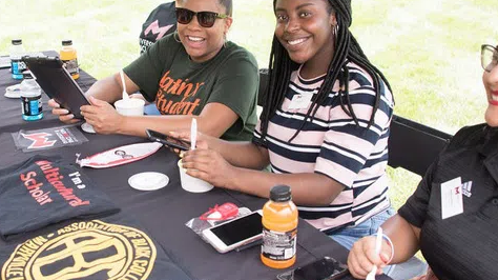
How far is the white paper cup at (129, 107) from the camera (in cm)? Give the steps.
Endpoints: (114, 106), (144, 106)
Real span ≈ 14.3 cm
Apparent span = 144 - 114 = 30 px
Focal length ≈ 540 px
Depth = focal length * real span / apparent span = 540 * 14.3 / 30 = 257.4 cm
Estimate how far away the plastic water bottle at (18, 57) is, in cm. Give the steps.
Endpoints: (16, 38), (19, 80)
Real span ≈ 26.9 cm
Apparent span = sqrt((19 - 16)^2 + (80 - 38)^2) = 42 px
Depth = focal length * real span / apparent span = 540 * 26.9 / 42 = 345.9 cm
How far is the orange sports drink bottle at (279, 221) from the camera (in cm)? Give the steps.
Endpoints: (281, 184), (277, 269)
Real span ≈ 21.4 cm
Apparent span = sqrt((281 - 277)^2 + (269 - 184)^2) = 85 px
Depth = focal length * real span / apparent span = 540 * 21.4 / 85 = 136.0 cm
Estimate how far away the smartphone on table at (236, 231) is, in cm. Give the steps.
Endpoints: (202, 238), (262, 217)
Real span ≈ 18.1 cm
Apparent span = sqrt((262 - 202)^2 + (238 - 217)^2) = 64 px
Depth = focal length * real span / apparent span = 540 * 18.1 / 64 = 152.7 cm
